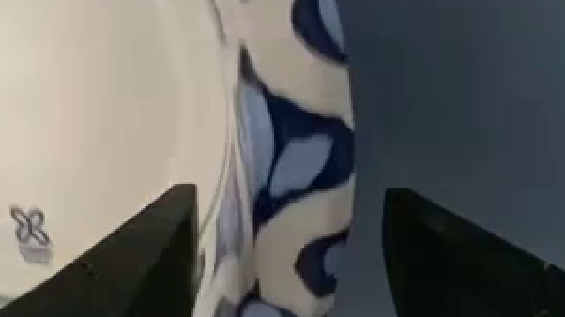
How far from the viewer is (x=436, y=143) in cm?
13.1

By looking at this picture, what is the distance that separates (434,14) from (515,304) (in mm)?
69

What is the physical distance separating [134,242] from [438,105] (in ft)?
0.24

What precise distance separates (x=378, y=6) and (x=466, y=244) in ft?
0.19

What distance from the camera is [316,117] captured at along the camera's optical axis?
0.09m

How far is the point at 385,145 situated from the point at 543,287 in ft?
0.21

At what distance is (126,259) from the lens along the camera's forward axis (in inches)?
2.99

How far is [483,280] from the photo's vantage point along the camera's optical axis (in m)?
0.07

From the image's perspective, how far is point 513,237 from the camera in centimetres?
13.4

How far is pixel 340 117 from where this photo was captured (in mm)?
88

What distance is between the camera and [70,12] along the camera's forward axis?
0.13 m

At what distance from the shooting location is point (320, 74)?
86 mm

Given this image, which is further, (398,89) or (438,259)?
(398,89)

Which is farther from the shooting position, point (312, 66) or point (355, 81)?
point (355, 81)

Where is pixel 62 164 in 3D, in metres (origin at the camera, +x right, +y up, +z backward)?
(-0.052, -0.001, -0.142)

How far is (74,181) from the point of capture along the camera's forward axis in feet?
0.47

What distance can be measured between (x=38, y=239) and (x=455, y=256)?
0.356ft

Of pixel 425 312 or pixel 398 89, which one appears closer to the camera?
pixel 425 312

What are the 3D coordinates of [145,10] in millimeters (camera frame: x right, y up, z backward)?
(-28, 31, -122)

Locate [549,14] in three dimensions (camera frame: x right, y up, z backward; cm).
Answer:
(5.0, 2.7, -11.7)

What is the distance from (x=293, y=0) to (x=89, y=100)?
69 mm
